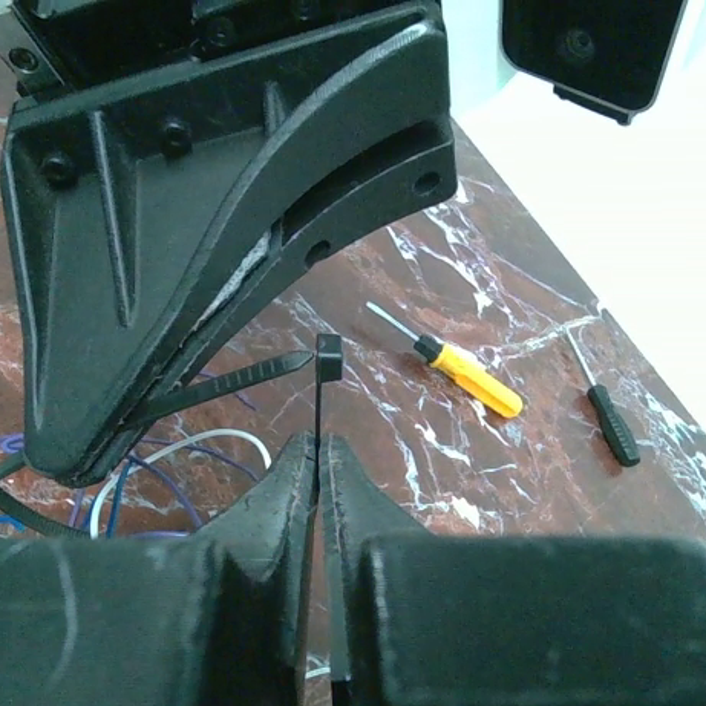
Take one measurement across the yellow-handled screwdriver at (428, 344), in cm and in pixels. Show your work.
Real size ≈ 12.8 cm
Edges: (370, 302), (520, 411)
Apparent size = √((520 - 370)² + (411 - 302)²) = 185 px
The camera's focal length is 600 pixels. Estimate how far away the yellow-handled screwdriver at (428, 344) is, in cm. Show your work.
Depth = focal length · real size / apparent size = 600 · 12.8 / 185 = 41.5 cm
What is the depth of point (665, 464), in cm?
49.9
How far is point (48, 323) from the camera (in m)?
0.135
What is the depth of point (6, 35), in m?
0.127
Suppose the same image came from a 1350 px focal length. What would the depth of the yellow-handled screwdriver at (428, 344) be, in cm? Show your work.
Depth = focal length · real size / apparent size = 1350 · 12.8 / 185 = 93.4 cm
